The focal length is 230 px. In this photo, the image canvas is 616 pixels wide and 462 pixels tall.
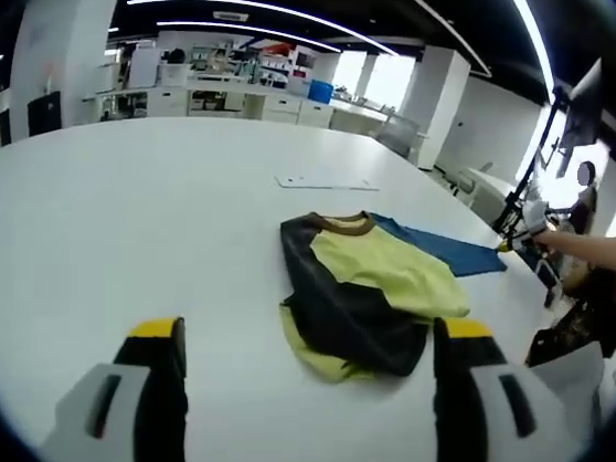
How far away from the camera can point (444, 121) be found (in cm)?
352.0

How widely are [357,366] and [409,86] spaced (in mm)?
5383

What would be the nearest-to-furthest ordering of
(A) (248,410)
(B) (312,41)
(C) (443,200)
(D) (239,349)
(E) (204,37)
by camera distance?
1. (A) (248,410)
2. (D) (239,349)
3. (C) (443,200)
4. (E) (204,37)
5. (B) (312,41)

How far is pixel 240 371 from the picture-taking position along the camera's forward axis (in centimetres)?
18.9

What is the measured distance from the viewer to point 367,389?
7.88 inches

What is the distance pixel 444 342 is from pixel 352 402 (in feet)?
0.539

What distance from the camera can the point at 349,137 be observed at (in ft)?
3.551

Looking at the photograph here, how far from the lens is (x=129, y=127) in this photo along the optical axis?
1.984 ft

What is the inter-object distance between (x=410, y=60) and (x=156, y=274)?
5.931 meters

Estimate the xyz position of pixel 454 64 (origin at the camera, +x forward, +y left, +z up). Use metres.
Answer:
(2.744, -2.632, 2.944)

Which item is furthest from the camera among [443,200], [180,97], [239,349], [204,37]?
[204,37]

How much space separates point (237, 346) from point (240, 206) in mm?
257

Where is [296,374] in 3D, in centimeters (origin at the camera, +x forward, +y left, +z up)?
(20.2, 1.2, -14.3)

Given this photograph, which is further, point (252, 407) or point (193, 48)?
point (193, 48)

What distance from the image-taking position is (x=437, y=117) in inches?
134.32

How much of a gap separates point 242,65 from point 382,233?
6026 mm

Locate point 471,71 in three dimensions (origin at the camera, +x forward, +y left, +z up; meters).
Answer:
(3.126, -3.499, 3.347)

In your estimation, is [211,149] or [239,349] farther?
[211,149]

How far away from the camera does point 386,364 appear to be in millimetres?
195

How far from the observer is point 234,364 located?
19.4 centimetres

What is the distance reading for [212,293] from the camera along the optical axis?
252 mm

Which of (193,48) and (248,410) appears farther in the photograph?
(193,48)

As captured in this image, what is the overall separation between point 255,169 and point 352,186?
0.830ft
